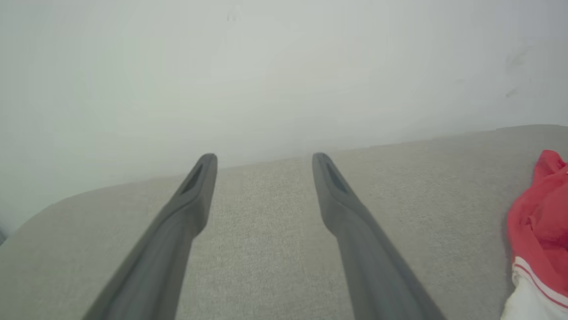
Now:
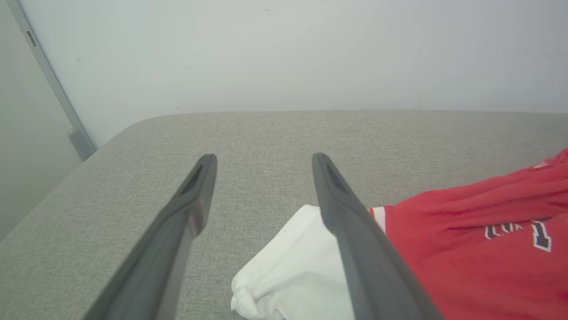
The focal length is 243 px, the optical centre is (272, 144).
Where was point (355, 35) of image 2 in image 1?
[278, 86]
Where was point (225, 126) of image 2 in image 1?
[149, 201]
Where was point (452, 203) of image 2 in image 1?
hidden
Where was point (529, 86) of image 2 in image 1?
[437, 113]
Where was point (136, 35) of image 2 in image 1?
[42, 106]
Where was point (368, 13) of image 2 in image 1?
[286, 66]
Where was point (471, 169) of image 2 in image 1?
[400, 212]
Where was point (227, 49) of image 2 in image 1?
[150, 111]
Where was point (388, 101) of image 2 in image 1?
[320, 142]
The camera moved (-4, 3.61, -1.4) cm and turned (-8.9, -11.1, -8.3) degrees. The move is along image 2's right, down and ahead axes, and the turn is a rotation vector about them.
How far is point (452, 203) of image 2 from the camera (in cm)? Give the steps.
In image 1: hidden, so can't triangulate
Depth by eye ≈ 22.3 cm
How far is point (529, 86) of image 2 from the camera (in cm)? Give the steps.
In image 1: (437, 113)
Lens distortion: too large to triangulate
Depth by eye ≈ 54.2 cm
